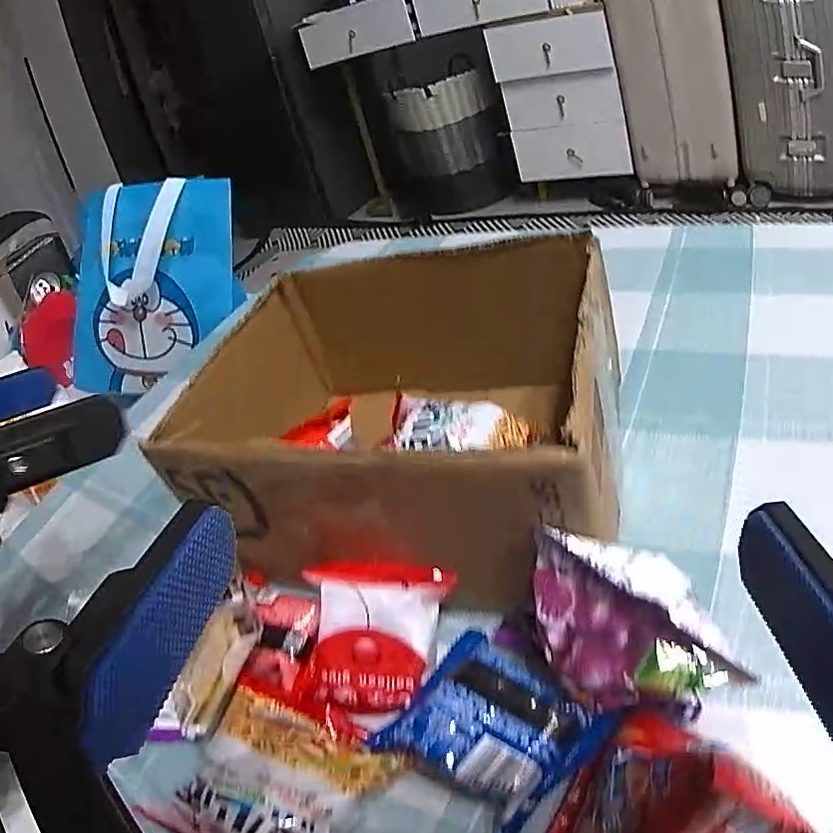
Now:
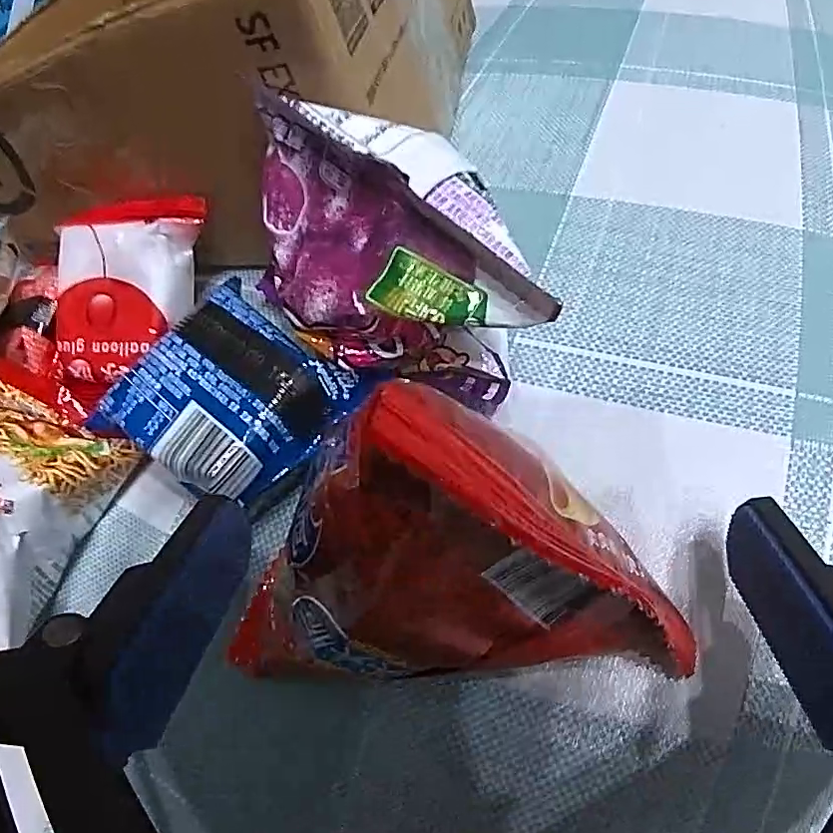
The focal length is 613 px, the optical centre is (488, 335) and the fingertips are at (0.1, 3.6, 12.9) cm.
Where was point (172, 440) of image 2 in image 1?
[474, 765]
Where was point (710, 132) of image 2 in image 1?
[814, 485]
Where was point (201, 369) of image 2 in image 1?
[488, 713]
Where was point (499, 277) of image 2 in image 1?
[714, 659]
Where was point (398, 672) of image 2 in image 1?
out of view
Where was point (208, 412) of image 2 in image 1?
[503, 746]
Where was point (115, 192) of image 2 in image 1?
[365, 552]
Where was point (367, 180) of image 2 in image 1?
[626, 599]
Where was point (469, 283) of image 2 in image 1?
[694, 662]
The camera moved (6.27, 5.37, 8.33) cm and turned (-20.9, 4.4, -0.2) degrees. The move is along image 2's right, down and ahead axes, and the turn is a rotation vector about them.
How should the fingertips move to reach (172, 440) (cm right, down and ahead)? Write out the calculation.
Match in image 1: (474, 765)
Lens distortion: too large to triangulate
Estimated depth ≈ 14.8 cm
Right of the camera ≈ -8.6 cm
Down from the camera ≈ 2.8 cm
From the fingertips = (right, down, depth) − fingertips = (-8.6, 2.8, 14.8) − (0.1, 3.6, 12.9) = (-8.7, -0.8, 1.9) cm
Between the fingers? no
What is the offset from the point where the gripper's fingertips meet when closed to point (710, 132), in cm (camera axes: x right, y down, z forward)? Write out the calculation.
Match in image 1: (814, 485)
Lens distortion: too large to triangulate
Estimated depth ≈ 23.0 cm
Right of the camera ≈ 9.1 cm
Down from the camera ≈ -8.3 cm
From the fingertips = (right, down, depth) − fingertips = (9.1, -8.3, 23.0) − (0.1, 3.6, 12.9) = (9.0, -11.9, 10.1) cm
Between the fingers? no
